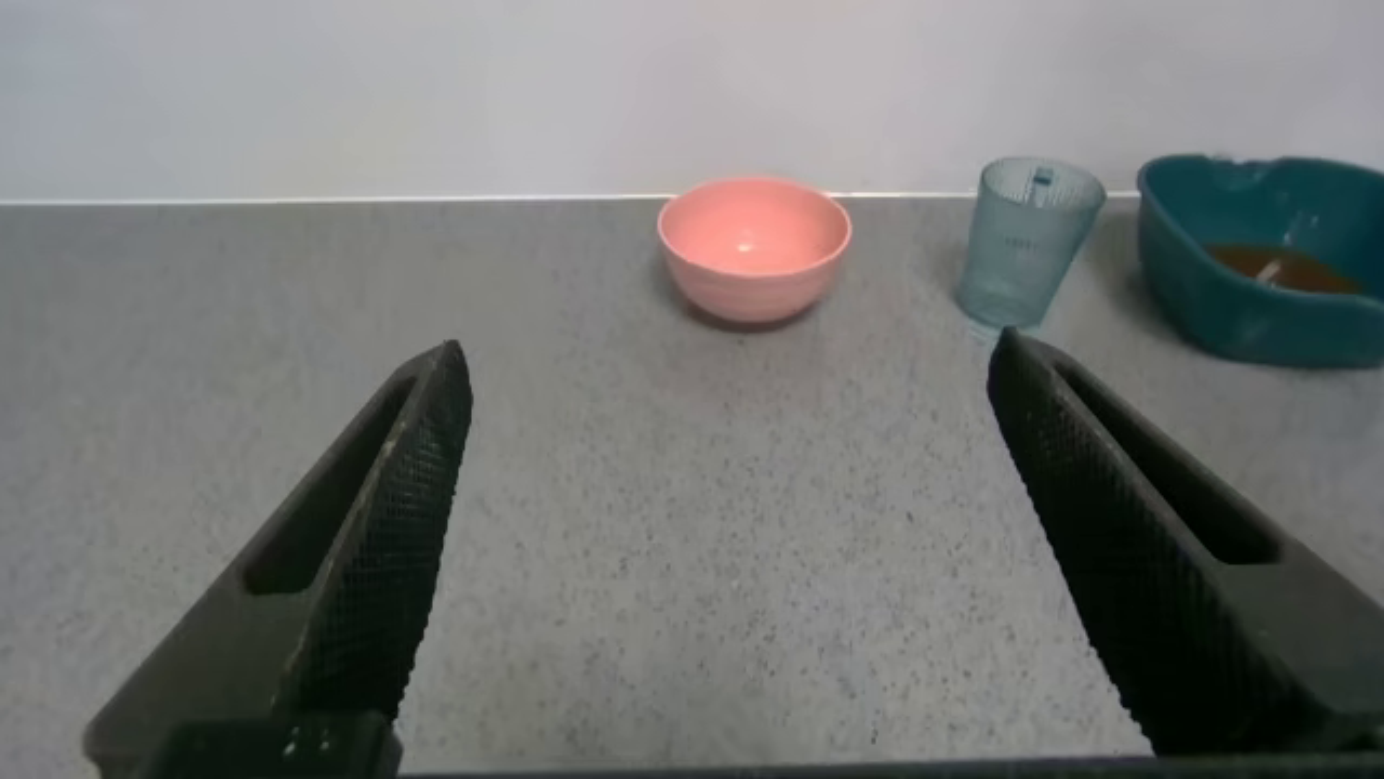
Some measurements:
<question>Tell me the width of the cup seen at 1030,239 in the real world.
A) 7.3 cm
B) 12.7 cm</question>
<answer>A)</answer>
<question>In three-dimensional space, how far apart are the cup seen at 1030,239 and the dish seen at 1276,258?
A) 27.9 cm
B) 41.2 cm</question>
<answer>A)</answer>
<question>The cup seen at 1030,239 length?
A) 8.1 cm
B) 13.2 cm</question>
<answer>B)</answer>
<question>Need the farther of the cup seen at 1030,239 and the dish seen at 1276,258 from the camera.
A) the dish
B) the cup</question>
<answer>A)</answer>
